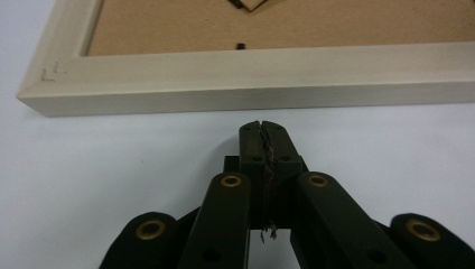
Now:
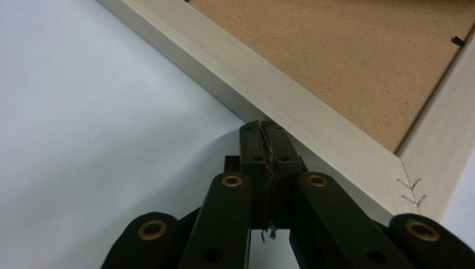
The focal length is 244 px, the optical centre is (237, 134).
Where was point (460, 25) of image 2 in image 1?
out of view
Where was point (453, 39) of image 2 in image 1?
out of view
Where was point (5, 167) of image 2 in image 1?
out of view
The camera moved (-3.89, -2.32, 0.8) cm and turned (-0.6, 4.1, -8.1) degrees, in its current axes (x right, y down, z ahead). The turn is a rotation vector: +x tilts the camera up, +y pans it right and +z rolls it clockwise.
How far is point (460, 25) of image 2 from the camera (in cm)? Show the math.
Same point in image 1: out of view, so can't triangulate
Depth ≈ 19.5 cm
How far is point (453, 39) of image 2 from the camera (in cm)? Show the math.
Same point in image 1: out of view, so can't triangulate
Depth ≈ 18.6 cm
